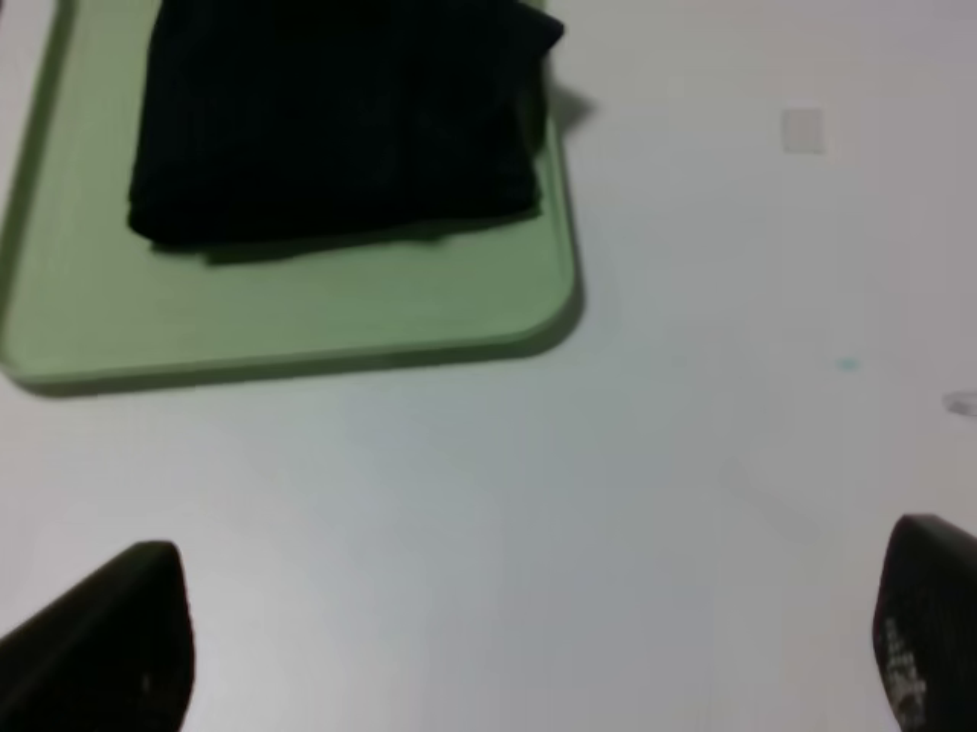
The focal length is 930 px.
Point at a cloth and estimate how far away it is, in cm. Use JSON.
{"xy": [303, 118], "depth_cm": 40.3}
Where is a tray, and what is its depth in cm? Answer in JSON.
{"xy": [103, 313], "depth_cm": 41.4}
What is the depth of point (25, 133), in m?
0.45
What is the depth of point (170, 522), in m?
0.37
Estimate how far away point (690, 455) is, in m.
0.38
